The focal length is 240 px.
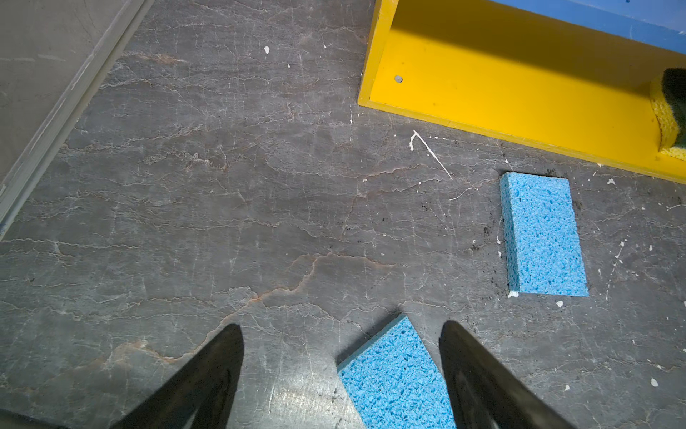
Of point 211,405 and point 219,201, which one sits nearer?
point 211,405

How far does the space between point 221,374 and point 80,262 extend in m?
0.24

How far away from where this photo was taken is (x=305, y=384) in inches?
8.33

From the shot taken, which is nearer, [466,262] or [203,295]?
[203,295]

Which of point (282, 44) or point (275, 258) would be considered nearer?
point (275, 258)

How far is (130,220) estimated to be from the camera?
229 mm

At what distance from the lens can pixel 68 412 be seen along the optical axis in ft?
0.62

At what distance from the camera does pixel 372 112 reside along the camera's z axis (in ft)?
0.94

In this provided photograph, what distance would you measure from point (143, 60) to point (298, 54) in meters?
0.17

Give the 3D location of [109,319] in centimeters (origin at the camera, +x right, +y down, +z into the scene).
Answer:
(-20.2, 9.4, 20.8)

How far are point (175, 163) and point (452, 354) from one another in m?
0.28

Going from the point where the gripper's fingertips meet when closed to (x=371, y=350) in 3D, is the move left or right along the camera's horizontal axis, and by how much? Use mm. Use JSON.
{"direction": "right", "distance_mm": 27}

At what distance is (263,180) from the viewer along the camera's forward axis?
0.25 m

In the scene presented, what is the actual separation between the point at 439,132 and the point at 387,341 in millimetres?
223

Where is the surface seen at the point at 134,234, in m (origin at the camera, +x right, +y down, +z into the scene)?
(-0.197, 0.027, 0.226)

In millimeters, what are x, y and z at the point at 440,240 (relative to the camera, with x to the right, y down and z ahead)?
(105, 37, 257)

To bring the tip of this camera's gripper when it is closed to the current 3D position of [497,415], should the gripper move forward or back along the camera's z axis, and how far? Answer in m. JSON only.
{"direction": "back", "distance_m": 0.030}

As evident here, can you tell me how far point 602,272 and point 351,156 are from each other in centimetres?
30.6

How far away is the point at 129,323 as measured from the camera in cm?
20.8

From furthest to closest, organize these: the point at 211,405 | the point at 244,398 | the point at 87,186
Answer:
the point at 87,186, the point at 244,398, the point at 211,405

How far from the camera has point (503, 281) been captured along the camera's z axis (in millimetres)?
254

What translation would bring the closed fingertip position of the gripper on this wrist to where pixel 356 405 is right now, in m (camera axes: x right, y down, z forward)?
(0.013, 0.106, 0.105)

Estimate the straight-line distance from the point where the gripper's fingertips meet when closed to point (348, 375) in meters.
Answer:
0.14

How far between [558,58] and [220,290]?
48.5cm

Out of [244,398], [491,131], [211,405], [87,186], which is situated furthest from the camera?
[491,131]

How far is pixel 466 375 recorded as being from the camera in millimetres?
78

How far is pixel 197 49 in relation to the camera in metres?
0.28
